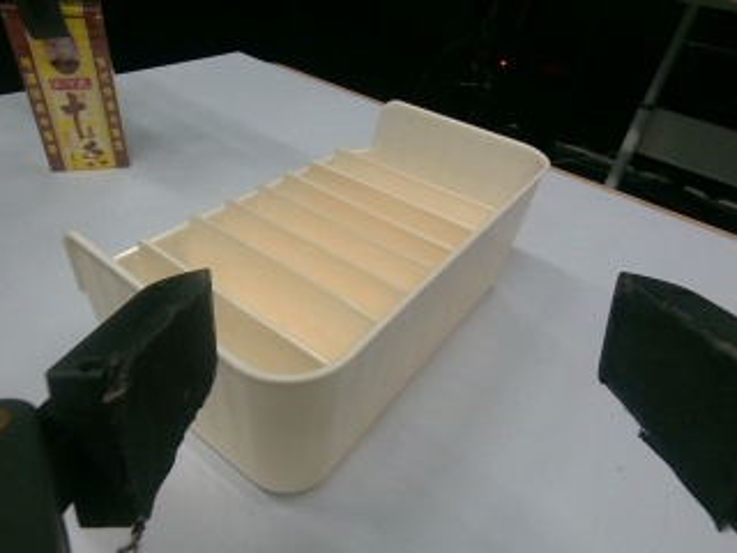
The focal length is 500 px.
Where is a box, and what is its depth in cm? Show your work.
Pixel: (63, 58)
Edges: (25, 91), (111, 75)
Apparent size = sqrt((111 - 25)^2 + (91 - 75)^2) = 87 px
Actual size ≈ 6.0 cm
Depth = focal length * actual size / apparent size = 500 * 6.0 / 87 = 34.5 cm
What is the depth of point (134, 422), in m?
0.065
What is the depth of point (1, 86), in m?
0.682
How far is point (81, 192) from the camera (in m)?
0.379
